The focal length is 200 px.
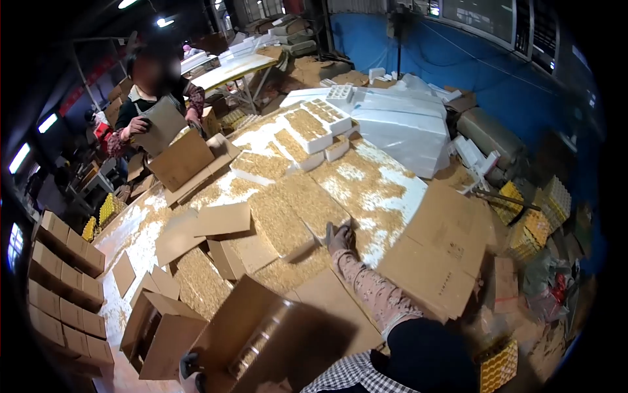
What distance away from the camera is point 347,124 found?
87.8cm

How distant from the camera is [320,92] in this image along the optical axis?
5.373 ft

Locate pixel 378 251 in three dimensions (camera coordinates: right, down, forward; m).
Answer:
(0.239, 0.203, 0.628)

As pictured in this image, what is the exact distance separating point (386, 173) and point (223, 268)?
2.441 ft

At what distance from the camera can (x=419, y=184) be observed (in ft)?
2.507

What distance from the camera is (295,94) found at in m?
1.828

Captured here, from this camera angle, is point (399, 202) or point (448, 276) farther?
point (399, 202)

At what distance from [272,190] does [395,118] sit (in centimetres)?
101.1

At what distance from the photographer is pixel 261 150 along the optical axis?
102.8 centimetres

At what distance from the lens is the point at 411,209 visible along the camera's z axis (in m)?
0.700

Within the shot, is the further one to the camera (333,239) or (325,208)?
(325,208)

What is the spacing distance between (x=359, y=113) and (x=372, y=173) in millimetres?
684

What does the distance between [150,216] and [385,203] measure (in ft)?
4.024

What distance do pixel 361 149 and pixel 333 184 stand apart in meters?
0.252

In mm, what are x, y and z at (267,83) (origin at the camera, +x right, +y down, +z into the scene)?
(-798, -2111, 3513)

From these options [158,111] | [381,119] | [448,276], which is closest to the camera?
[448,276]

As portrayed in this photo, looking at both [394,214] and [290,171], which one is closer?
[394,214]

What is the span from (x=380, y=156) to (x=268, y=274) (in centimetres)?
69.2

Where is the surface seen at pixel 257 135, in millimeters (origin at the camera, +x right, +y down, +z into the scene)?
(-299, -330, 1138)

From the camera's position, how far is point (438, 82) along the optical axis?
6.895 ft

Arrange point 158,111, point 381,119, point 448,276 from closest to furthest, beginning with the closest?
point 448,276, point 158,111, point 381,119

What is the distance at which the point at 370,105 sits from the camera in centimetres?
139.9

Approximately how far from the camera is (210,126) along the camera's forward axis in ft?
5.961
